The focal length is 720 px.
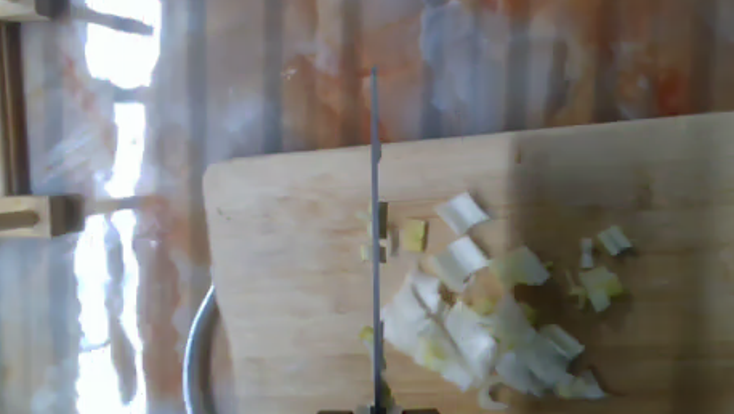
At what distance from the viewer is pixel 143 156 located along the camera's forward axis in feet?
1.244

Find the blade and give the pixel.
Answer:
[374,244]

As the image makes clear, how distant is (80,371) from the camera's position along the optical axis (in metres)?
0.397

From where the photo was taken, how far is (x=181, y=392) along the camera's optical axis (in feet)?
1.265

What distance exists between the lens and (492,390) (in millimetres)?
332

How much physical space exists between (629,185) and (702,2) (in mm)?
87

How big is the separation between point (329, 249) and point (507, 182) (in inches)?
3.51

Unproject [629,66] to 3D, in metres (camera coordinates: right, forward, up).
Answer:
(0.119, 0.326, 0.063)

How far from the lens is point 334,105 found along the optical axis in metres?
0.356

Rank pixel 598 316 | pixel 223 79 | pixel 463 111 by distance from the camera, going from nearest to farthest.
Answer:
pixel 598 316 → pixel 463 111 → pixel 223 79

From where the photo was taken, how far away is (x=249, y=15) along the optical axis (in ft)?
1.185

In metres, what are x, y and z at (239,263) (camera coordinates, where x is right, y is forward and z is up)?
(-0.062, 0.355, -0.028)

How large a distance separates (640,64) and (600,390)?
148 mm

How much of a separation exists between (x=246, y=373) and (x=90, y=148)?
0.143m

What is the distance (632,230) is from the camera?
0.315m

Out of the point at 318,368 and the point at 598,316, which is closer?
the point at 598,316

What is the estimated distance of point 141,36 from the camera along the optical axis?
37.4 cm

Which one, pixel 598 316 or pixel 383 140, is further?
pixel 383 140
